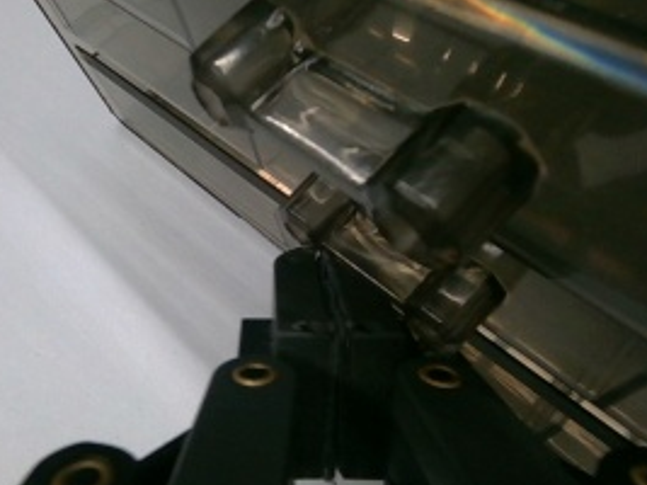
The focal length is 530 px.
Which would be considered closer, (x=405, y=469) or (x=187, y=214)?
(x=405, y=469)

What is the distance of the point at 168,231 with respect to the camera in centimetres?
15.1

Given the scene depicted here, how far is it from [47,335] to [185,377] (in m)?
0.045

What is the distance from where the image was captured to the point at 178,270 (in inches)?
5.70

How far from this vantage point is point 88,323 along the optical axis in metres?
0.141

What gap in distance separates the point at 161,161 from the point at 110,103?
0.082ft

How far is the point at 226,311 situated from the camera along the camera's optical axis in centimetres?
13.7

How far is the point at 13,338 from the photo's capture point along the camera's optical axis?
143mm

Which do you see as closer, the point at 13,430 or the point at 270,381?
the point at 270,381

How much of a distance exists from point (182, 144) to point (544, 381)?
9.1cm

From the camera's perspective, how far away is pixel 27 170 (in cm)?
17.1

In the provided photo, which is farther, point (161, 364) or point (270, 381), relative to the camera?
point (161, 364)

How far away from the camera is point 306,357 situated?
0.074 metres

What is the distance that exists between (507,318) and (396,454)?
0.93 inches

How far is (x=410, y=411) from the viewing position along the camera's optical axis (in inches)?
2.57

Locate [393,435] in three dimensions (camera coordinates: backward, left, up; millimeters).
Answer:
(-74, -9, -27)

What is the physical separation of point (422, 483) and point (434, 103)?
4.4 cm

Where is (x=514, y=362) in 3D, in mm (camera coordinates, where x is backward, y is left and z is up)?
(-72, -25, -16)

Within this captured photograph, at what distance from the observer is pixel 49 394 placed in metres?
0.133

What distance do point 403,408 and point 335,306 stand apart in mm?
19

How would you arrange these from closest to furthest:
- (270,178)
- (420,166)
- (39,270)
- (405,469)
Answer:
1. (420,166)
2. (405,469)
3. (270,178)
4. (39,270)

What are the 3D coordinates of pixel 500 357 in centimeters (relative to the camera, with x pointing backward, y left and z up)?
(-7.3, -2.3, -1.5)

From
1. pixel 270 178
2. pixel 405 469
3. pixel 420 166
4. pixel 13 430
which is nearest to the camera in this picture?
pixel 420 166
